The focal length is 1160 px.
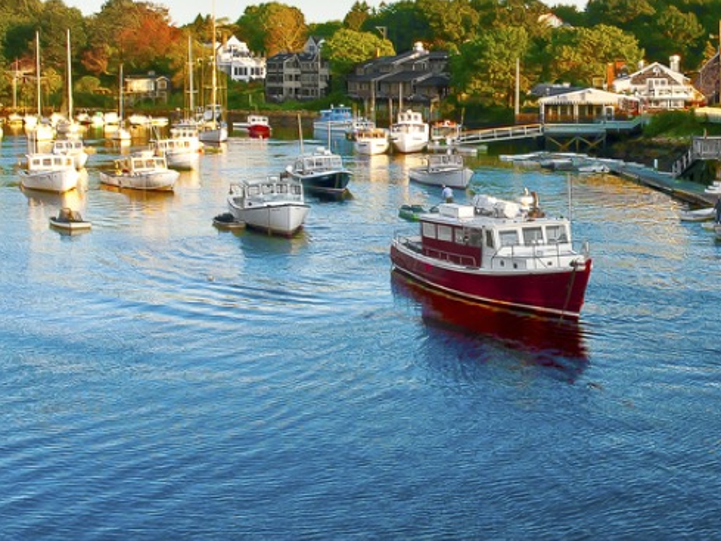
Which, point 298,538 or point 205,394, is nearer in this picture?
point 298,538

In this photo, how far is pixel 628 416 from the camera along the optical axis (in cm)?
2949

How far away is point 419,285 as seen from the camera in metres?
45.0

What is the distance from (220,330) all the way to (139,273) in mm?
12167

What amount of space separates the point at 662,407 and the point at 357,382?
28.4 ft

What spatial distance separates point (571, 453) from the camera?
2709 centimetres

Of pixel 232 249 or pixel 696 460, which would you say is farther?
pixel 232 249

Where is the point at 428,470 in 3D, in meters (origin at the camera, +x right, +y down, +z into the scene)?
(1.55, 4.43, 26.30)

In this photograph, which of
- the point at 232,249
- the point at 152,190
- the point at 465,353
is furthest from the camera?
the point at 152,190

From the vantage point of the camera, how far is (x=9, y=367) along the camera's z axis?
3630 centimetres

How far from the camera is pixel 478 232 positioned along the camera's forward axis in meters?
41.4

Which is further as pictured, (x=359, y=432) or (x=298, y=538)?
(x=359, y=432)

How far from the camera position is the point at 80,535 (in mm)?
23940

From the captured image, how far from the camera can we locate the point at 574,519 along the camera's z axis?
76.1 feet

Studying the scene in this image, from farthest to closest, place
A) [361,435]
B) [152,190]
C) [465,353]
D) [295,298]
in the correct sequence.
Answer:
[152,190] → [295,298] → [465,353] → [361,435]

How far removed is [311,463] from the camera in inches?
1065

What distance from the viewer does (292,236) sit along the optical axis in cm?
5988

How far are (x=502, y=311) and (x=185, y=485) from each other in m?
17.9

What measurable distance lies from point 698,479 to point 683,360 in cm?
989

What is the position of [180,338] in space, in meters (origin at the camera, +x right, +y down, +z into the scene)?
(-5.76, 2.16, 39.46)

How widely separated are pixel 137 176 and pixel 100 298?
3532 cm

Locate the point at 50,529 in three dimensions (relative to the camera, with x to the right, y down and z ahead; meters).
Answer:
(-5.94, 5.01, 24.30)

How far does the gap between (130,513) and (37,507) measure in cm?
205
